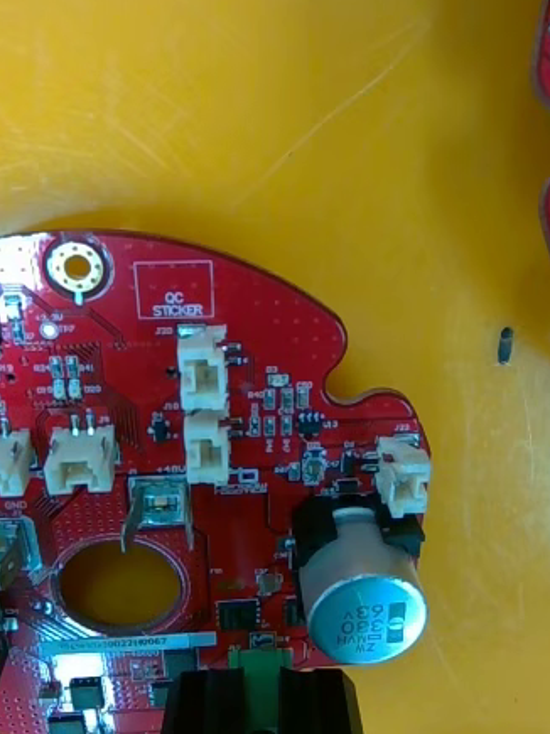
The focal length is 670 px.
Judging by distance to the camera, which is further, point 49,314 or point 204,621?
point 204,621

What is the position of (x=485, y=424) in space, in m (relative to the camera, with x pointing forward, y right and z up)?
(0.105, 0.033, -0.009)

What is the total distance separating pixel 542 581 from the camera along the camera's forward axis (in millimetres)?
114

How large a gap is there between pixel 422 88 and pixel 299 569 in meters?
0.068

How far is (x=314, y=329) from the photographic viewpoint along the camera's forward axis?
82 millimetres

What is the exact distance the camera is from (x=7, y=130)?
87mm

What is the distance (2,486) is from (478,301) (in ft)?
0.233

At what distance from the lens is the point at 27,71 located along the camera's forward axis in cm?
8.5

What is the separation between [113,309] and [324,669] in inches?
2.65

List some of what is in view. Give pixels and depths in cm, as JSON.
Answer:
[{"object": "red circuit board", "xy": [129, 360], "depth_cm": 8.2}, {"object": "white strip label", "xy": [129, 643], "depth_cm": 10.1}]

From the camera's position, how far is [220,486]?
0.090 m

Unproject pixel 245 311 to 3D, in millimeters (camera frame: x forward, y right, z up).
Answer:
(80, -4, 7)

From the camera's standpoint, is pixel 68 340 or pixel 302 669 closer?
pixel 68 340

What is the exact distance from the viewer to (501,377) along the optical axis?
0.103 metres

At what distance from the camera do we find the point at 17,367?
0.265 ft

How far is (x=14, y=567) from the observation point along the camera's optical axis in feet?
0.301

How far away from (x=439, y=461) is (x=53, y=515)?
2.32 inches
